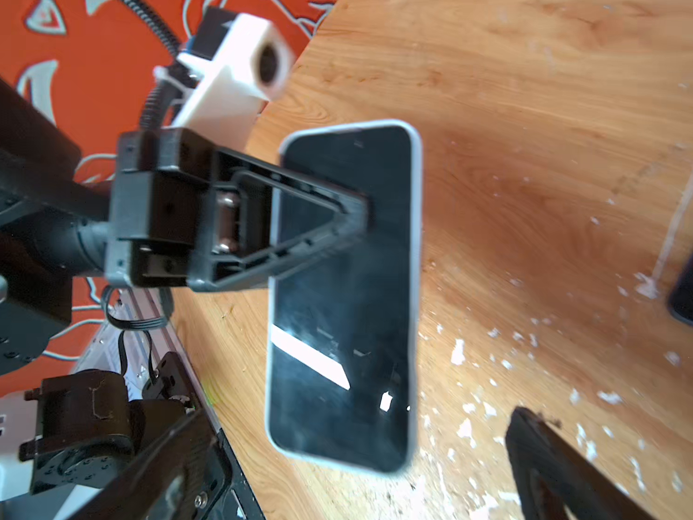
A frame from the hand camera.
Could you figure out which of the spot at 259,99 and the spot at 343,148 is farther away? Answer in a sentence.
Of the spot at 259,99 and the spot at 343,148, the more remote from the camera is the spot at 259,99.
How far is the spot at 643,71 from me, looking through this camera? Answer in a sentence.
The camera sees the spot at 643,71 at a depth of 26 centimetres.
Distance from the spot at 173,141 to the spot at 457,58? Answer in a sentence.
From the spot at 457,58 to the spot at 173,141 it is 36 centimetres.
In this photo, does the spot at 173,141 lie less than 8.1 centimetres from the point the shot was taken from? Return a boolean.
False
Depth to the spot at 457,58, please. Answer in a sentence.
The distance between the camera and the spot at 457,58 comes out to 36 centimetres.
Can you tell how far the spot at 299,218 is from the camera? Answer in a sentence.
Along the camera's viewing axis, the spot at 299,218 is 16 centimetres out.
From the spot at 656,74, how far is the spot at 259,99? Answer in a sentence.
The distance from the spot at 656,74 to the spot at 259,99 is 33 centimetres.
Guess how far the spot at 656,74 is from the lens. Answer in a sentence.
From the lens, the spot at 656,74 is about 25 centimetres away.
